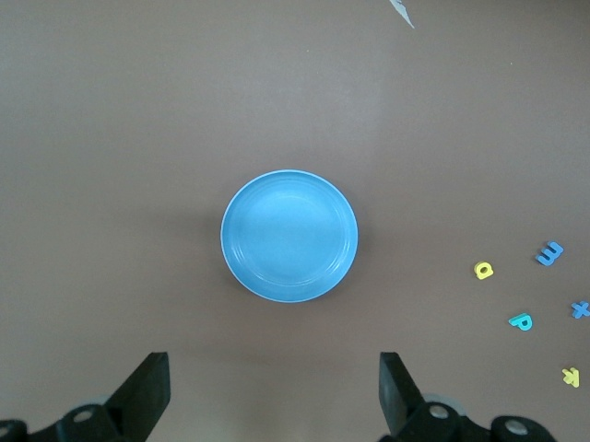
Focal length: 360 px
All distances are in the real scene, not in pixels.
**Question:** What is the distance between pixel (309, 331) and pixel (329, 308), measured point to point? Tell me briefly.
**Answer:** The 3D distance between pixel (309, 331) and pixel (329, 308) comes to 4.9 centimeters.

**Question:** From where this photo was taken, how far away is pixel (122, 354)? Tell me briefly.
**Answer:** The camera's distance to pixel (122, 354) comes out to 56.6 centimeters.

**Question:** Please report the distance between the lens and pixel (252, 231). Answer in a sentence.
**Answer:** As far as I can tell, pixel (252, 231) is 53.2 centimeters from the camera.

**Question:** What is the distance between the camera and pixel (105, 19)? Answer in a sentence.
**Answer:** From the viewpoint of this photo, pixel (105, 19) is 47.9 centimeters away.

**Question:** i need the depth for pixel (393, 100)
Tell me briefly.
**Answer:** Along the camera's viewing axis, pixel (393, 100) is 50.6 centimeters out.

